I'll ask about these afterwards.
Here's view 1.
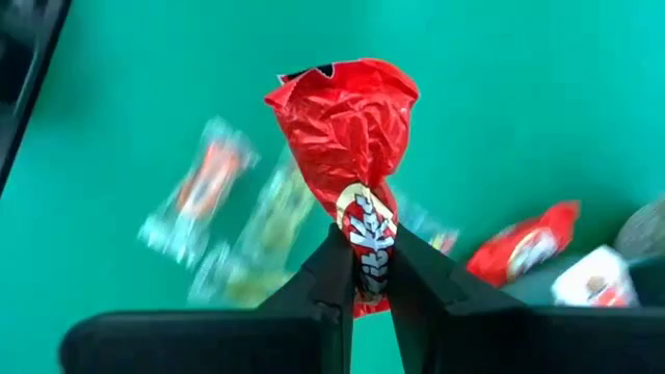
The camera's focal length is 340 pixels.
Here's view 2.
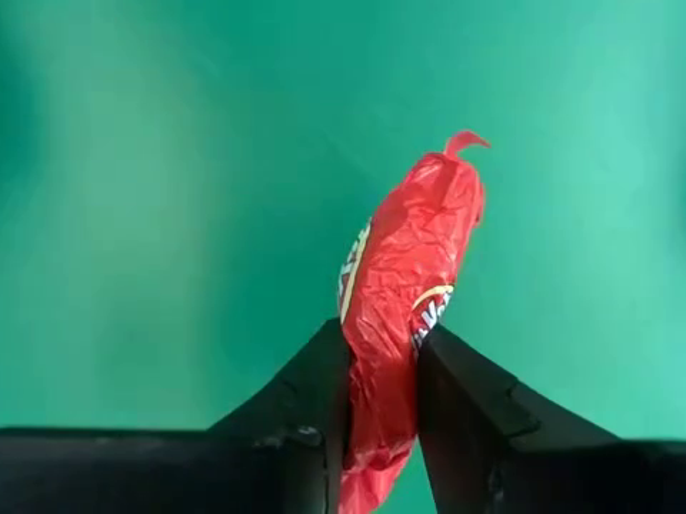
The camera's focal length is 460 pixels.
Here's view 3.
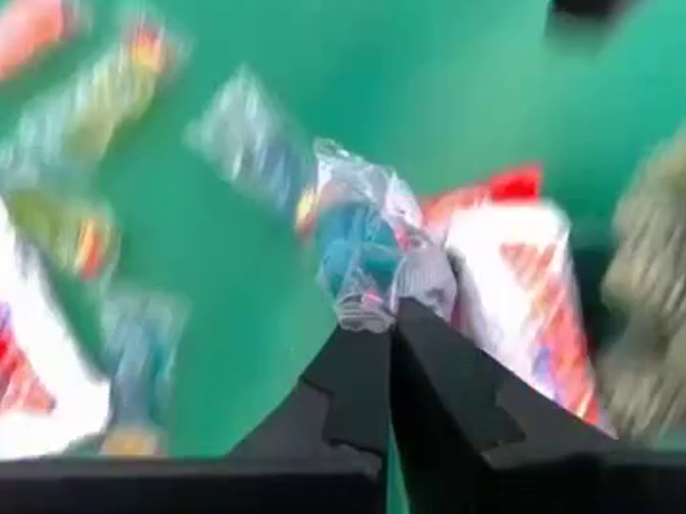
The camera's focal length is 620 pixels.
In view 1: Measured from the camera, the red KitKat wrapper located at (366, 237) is 3.3 inches away.
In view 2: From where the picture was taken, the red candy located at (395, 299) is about 3.6 inches away.
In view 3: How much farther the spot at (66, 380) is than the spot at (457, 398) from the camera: 6.3 inches.
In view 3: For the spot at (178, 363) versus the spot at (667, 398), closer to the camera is the spot at (667, 398).
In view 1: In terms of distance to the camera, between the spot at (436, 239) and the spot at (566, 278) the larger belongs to the spot at (436, 239).
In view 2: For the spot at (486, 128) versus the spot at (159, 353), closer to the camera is the spot at (159, 353).
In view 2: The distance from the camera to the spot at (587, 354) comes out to 6.6 inches.
